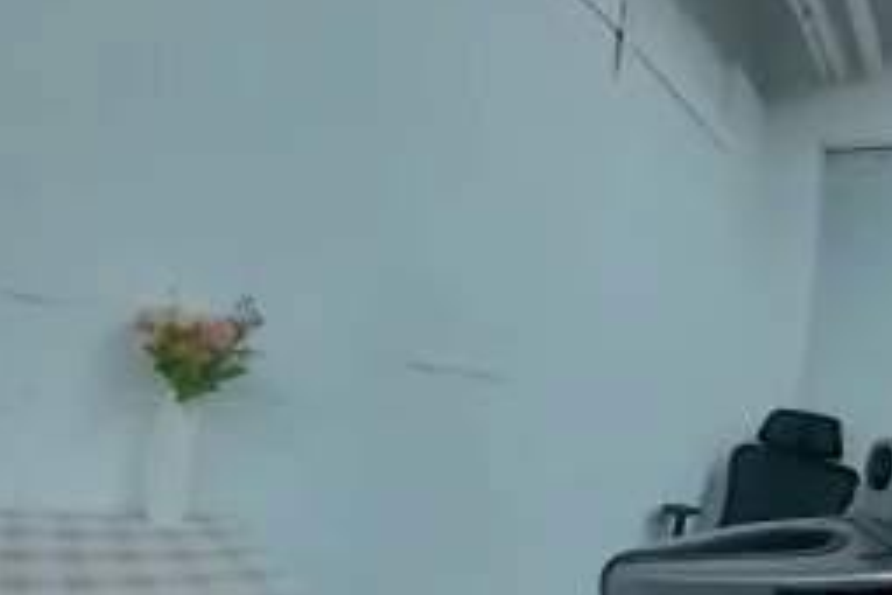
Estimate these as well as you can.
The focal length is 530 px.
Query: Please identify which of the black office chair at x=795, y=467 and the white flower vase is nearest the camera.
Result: For the black office chair at x=795, y=467 versus the white flower vase, closer to the camera is the white flower vase.
